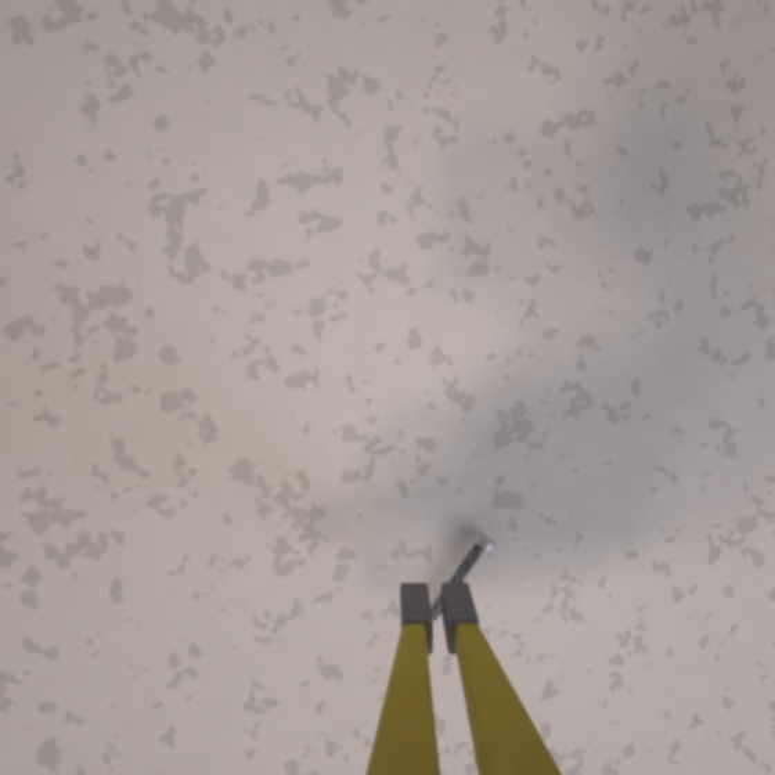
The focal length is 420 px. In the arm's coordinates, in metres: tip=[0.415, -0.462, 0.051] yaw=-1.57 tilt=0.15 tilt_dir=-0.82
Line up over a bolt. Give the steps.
Bolt: pixel (465, 566)
Where the gripper would land: (419, 556)
Gap right in the picture ≈ 0.014 m
Gap up in the picture ≈ -0.002 m
Picture right, in the arm's axes = (cos(yaw), sin(yaw)) = (cos(-1.57), sin(-1.57)) = (0.001, -1.000)
Picture up, in the arm's axes = (-sin(yaw), cos(yaw)) = (1.000, 0.001)
Move = gap right × picture right + gap up × picture up = 0.014 × (0.001, -1.000) + (-0.002) × (1.000, 0.001) = (-0.002, -0.014) m
Target = tip + move = (0.415, -0.462) + (-0.002, -0.014) = (0.413, -0.476) m
Distance to move = √((-0.002)² + (-0.014)²) = 0.014 m
Lined up before moving (within 0.02 m)? 0.014 < 0.02, so yes
